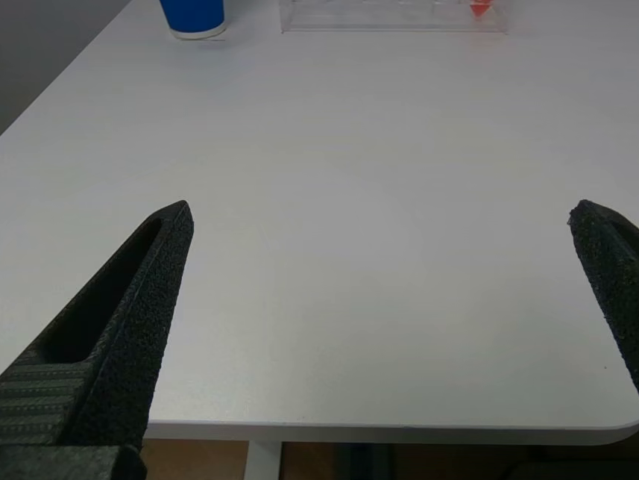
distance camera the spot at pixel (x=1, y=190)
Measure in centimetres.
Around 34 centimetres.
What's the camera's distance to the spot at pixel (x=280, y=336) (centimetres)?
Around 25 centimetres.
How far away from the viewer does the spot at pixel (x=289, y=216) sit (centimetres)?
Around 31 centimetres.
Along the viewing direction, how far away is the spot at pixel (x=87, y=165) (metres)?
Around 0.36 metres.
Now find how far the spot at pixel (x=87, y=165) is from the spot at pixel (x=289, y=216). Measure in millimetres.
Around 163 millimetres.
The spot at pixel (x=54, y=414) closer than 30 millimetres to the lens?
No.
